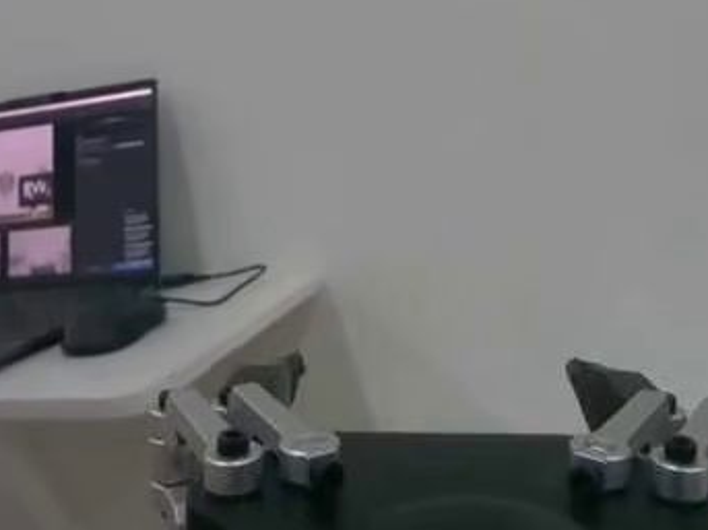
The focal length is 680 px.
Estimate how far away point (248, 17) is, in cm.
80.8
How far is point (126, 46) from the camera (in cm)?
85.5
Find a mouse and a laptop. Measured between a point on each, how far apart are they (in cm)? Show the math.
Mouse: at (104, 330), depth: about 59.1 cm
Laptop: at (44, 254), depth: about 84.1 cm
Gap across the image: about 19.5 cm
Depth gap = 84.1 - 59.1 = 25.0 cm
Distance = sqrt(gap across the image^2 + depth gap^2) = sqrt(19.5^2 + 25.0^2) = 31.7 cm
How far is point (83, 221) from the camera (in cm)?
83.0
